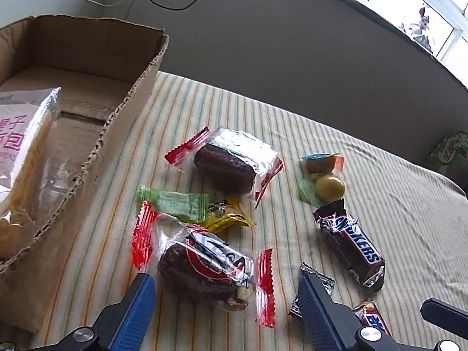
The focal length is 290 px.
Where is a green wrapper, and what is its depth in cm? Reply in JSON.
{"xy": [187, 207], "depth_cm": 18.4}
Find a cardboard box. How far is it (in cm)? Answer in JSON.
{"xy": [105, 62], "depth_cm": 24.6}
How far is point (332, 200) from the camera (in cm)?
24.0
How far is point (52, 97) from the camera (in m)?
0.15
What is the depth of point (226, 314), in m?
0.15
